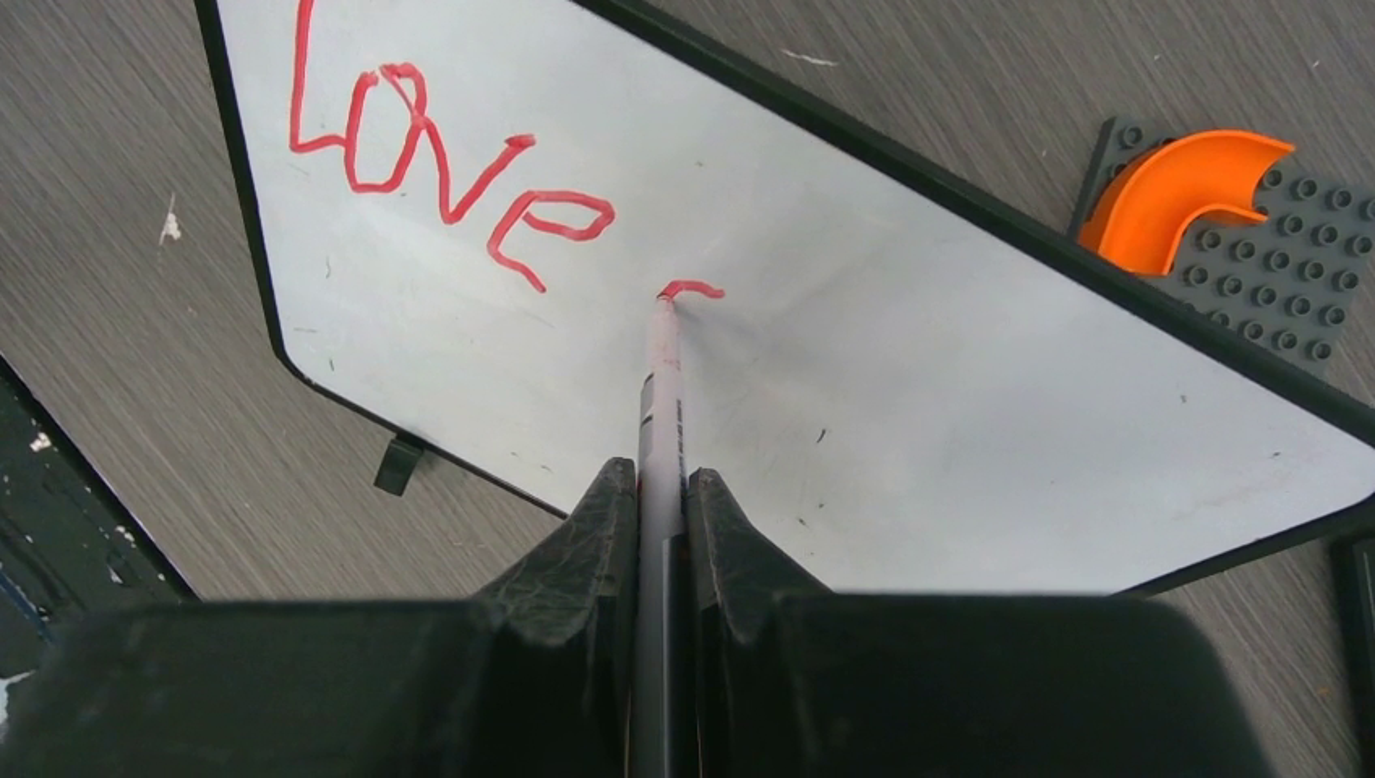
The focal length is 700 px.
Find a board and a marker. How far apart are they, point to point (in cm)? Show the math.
Board: at (967, 433), depth ≈ 18.6 cm
Marker: at (660, 681), depth ≈ 9.2 cm
Gap in the image plane ≈ 8.4 cm
Depth gap = 18.6 − 9.2 = 9.4 cm
Distance = √(gap in the image plane² + depth gap²) = √(8.4² + 9.4²) = 12.6 cm
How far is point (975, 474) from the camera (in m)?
0.197
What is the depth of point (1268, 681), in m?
0.335
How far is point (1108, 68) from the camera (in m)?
0.308
